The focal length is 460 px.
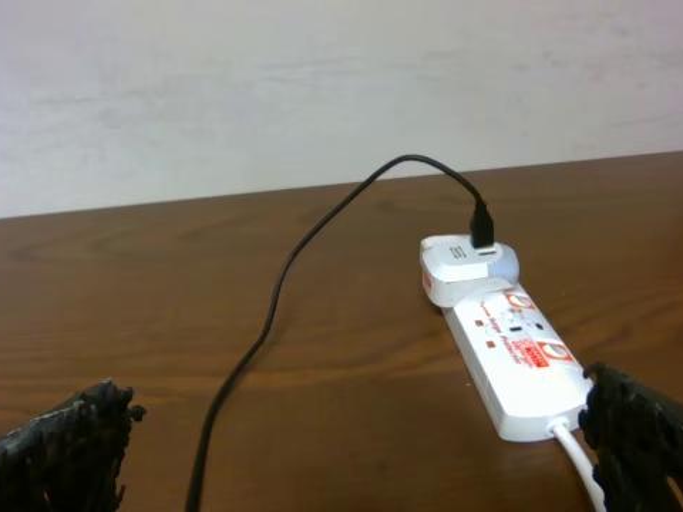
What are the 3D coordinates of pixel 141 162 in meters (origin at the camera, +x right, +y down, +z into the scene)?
(-0.253, -0.118, 0.583)

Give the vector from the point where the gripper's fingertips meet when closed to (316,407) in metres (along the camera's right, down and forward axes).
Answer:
(-0.017, 0.065, 0.210)

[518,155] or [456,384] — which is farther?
[518,155]

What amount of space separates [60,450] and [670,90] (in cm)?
75.6

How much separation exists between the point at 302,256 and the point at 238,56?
0.25m

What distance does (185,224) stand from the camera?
1.801 feet

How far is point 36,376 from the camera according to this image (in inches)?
13.87

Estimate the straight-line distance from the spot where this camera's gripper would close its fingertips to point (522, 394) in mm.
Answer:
209

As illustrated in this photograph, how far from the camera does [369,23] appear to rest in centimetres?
52.7

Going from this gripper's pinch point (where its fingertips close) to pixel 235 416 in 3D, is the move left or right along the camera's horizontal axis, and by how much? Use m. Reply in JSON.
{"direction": "left", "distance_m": 0.070}

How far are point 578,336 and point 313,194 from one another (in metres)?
0.36

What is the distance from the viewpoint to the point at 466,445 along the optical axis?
0.892 ft

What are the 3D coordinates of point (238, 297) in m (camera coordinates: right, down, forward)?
(-0.093, 0.038, 0.417)

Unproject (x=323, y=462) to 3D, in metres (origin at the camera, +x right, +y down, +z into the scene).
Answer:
(-0.010, 0.121, 0.270)

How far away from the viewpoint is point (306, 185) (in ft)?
2.04

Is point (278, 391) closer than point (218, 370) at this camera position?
Yes

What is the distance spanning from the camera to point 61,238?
545 mm

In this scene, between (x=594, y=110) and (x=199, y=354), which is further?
(x=594, y=110)

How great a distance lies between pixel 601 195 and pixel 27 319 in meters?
0.61

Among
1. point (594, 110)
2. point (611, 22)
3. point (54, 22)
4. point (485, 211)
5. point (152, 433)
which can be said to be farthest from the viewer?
point (594, 110)

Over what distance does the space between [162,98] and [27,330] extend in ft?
0.98

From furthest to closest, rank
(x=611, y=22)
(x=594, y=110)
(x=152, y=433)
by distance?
(x=594, y=110) → (x=611, y=22) → (x=152, y=433)

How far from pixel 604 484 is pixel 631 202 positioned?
51.2 cm

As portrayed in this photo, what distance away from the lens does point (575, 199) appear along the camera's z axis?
1.719 ft

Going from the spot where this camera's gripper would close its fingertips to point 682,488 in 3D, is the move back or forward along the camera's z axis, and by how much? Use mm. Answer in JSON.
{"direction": "back", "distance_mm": 26}

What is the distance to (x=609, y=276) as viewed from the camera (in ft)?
1.31

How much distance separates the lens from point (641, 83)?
592 mm
